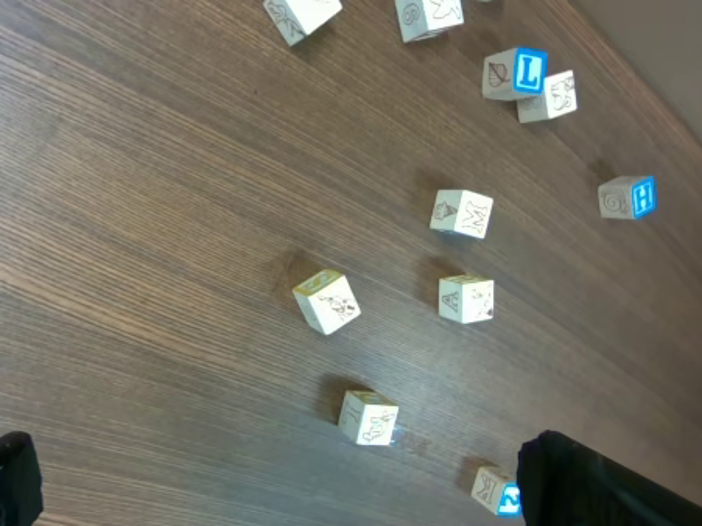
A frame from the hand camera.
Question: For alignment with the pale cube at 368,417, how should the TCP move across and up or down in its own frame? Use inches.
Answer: 2.2 inches right, then 6.8 inches down.

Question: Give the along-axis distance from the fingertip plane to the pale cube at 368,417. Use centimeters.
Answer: Approx. 20.6 centimeters.

